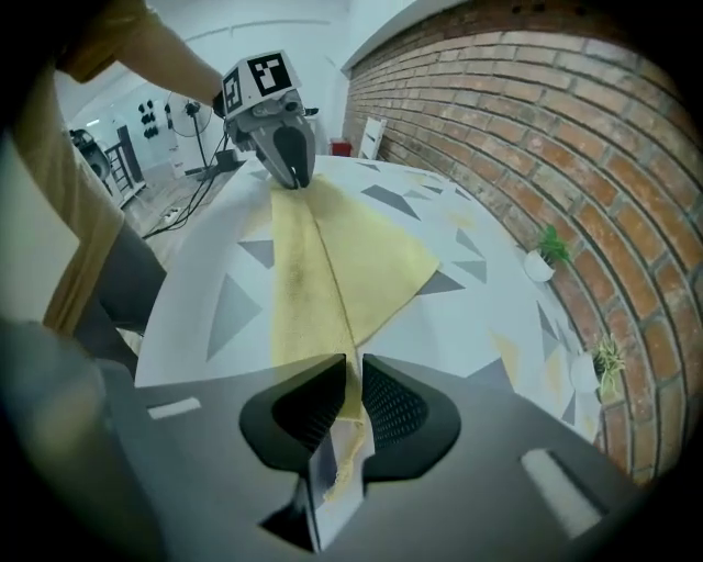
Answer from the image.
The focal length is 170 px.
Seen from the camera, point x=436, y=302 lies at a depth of 15.3 centimetres.
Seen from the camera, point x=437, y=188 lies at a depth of 38.1 centimetres.
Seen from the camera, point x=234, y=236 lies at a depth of 16.3 centimetres.
